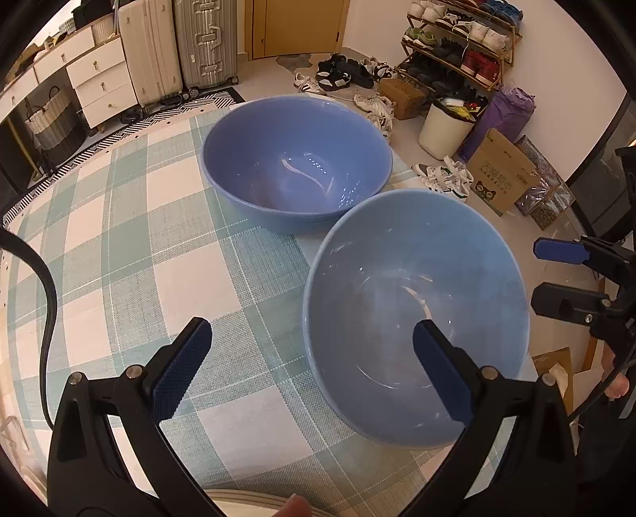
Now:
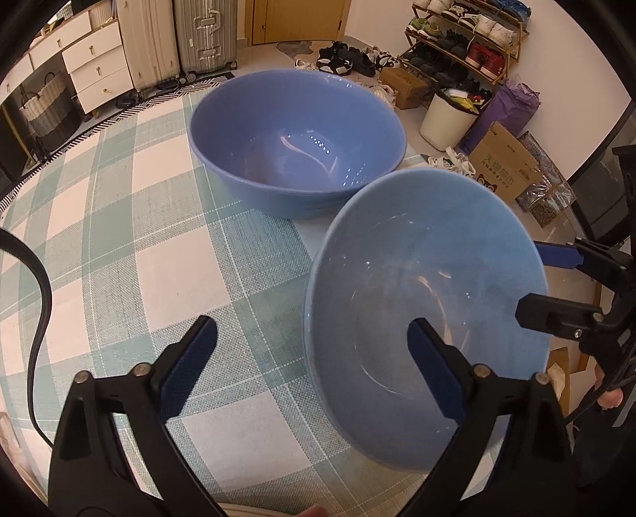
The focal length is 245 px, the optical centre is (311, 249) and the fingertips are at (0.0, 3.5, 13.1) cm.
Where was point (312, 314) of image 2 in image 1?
[308, 318]
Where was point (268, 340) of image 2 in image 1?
[274, 341]
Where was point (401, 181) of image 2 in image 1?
[386, 202]
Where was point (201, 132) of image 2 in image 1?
[211, 158]
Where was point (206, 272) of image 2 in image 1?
[219, 282]
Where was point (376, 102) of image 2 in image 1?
[368, 125]
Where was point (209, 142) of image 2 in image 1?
[219, 167]
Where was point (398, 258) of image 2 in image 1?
[387, 268]
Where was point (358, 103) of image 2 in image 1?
[351, 127]
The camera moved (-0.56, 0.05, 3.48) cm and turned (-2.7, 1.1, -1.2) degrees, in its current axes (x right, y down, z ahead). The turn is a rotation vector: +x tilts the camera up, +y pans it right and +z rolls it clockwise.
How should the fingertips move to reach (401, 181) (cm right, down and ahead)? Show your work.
In image 1: (386, 202)
Lens distortion: too large to triangulate
Estimated depth ≈ 17.8 cm
Right of the camera ≈ 7.1 cm
Down from the camera ≈ -5.3 cm
Offset = (right, down, depth) - fingertips = (7.1, -5.3, 17.8) - (0.0, 3.5, 13.1) = (7.1, -8.8, 4.7) cm
Would the fingertips close on that exact spot? no
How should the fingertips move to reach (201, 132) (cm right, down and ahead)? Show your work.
In image 1: (211, 158)
Lens distortion: too large to triangulate
Estimated depth ≈ 20.1 cm
Right of the camera ≈ -10.7 cm
Down from the camera ≈ -11.4 cm
Offset = (right, down, depth) - fingertips = (-10.7, -11.4, 20.1) - (0.0, 3.5, 13.1) = (-10.7, -14.9, 7.0) cm
Would the fingertips close on that exact spot? no
